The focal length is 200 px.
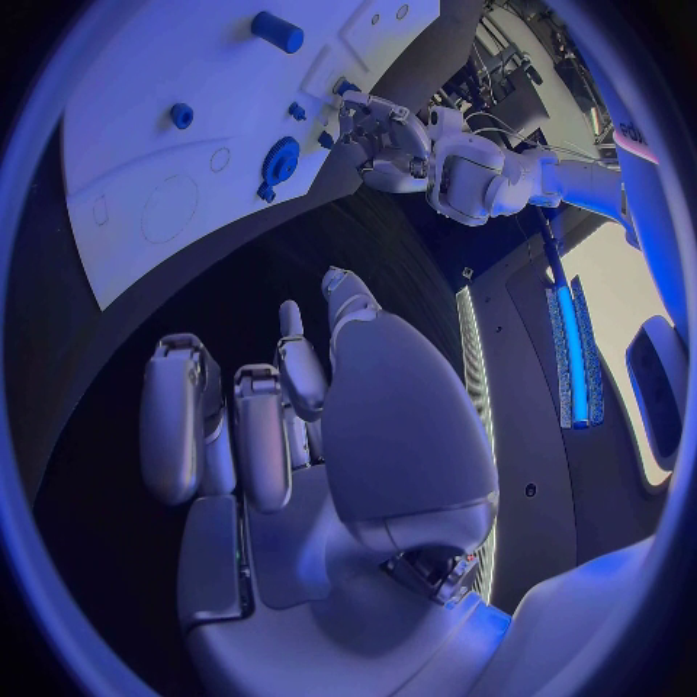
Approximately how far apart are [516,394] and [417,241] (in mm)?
1726

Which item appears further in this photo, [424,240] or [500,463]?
[424,240]

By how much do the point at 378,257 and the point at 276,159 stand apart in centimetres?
131.5

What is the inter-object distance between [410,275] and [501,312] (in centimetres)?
116.9

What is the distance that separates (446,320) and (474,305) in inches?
23.76

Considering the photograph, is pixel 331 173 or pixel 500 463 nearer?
pixel 331 173

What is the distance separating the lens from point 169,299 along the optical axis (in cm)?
21.7

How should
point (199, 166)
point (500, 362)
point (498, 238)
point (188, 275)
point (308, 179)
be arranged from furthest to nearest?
1. point (498, 238)
2. point (500, 362)
3. point (308, 179)
4. point (188, 275)
5. point (199, 166)

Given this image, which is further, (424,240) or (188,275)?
(424,240)

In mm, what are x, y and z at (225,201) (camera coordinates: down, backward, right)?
(-146, -191, -146)

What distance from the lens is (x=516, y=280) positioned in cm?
177.7

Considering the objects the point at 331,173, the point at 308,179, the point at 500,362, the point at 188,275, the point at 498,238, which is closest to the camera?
the point at 188,275

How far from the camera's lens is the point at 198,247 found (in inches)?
8.55

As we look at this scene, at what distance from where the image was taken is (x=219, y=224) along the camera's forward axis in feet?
0.699

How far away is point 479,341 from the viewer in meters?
1.795

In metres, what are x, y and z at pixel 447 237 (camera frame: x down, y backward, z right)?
(-1.122, -2.124, 1.320)

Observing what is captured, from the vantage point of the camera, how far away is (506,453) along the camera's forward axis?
108.2 centimetres

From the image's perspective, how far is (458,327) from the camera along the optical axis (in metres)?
2.112

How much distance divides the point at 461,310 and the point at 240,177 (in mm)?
2596

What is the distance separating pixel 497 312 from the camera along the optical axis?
1792 millimetres

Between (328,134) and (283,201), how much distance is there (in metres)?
0.143

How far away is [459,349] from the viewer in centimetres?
190.2

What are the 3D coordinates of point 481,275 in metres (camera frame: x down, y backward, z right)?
(-0.799, -2.219, 1.881)
